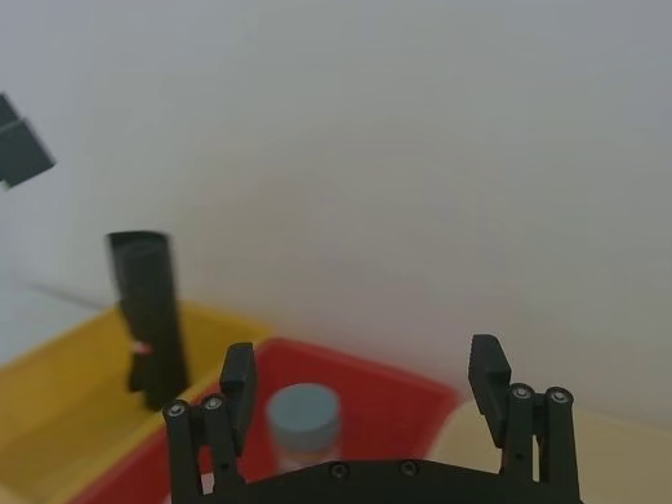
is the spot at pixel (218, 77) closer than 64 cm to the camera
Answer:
yes
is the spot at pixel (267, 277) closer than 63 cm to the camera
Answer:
yes
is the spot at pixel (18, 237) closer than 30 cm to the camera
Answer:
no
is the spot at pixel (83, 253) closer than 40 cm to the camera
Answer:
no
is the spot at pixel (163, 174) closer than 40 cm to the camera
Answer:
no
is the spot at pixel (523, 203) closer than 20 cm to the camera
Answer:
no
